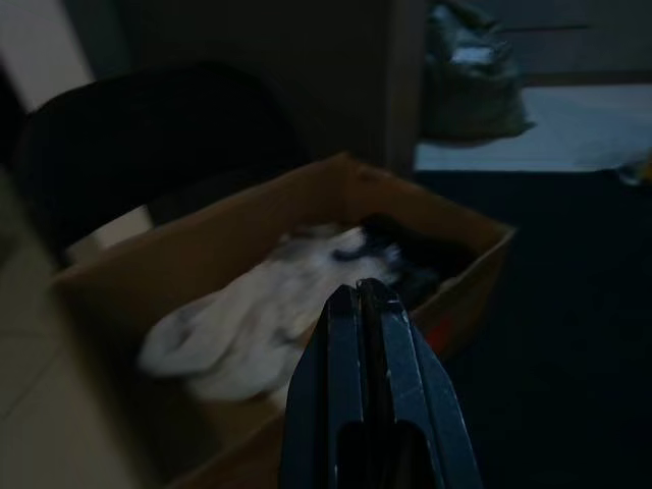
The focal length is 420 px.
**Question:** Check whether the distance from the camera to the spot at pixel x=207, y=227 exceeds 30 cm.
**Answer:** Yes.

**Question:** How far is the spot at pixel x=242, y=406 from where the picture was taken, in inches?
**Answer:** 19.1 in.

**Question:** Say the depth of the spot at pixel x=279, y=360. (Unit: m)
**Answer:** 0.485 m.

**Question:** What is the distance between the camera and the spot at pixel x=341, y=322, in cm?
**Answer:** 8.6 cm.

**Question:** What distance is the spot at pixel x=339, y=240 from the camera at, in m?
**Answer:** 0.562 m.

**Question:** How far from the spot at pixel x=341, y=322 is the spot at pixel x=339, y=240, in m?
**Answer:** 0.477 m.

